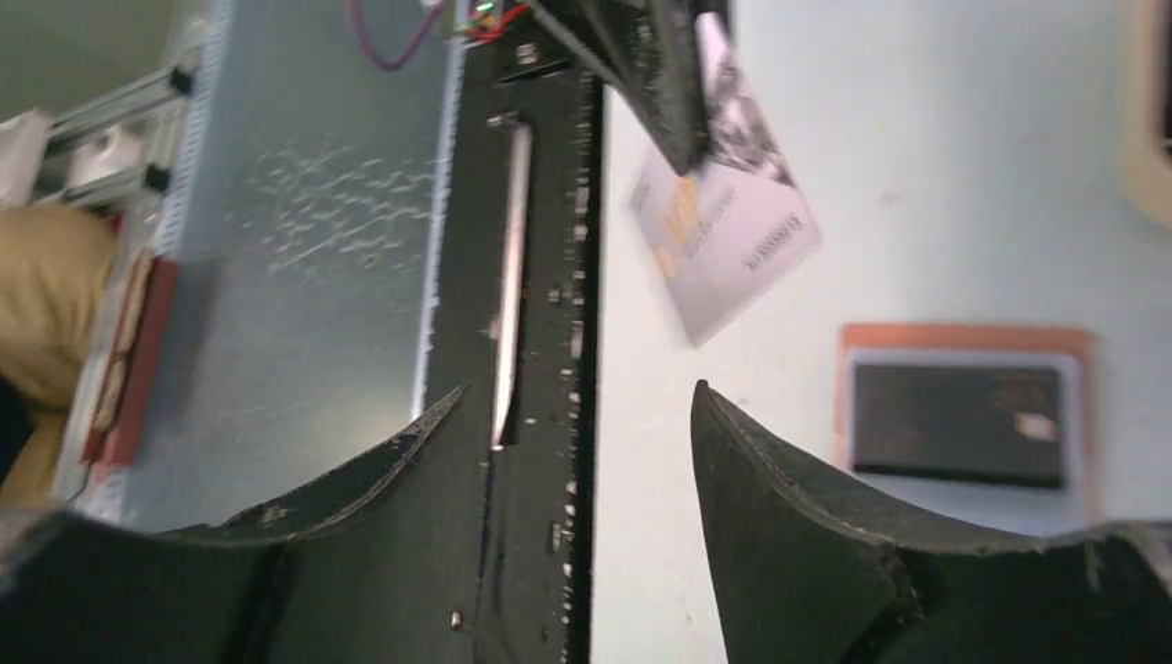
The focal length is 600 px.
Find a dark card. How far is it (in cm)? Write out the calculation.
Position in the image: (954, 422)
Endpoints: (957, 481), (959, 366)
Apparent size = √((959 − 957)² + (481 − 366)²) = 115 px
Actual size ≈ 5.2 cm
Distance from the camera = focal length × actual size ÷ apparent size = 600 × 5.2 ÷ 115 = 27.1 cm
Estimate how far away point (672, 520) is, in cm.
32.7
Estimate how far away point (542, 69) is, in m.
0.444
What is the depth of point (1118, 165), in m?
0.281
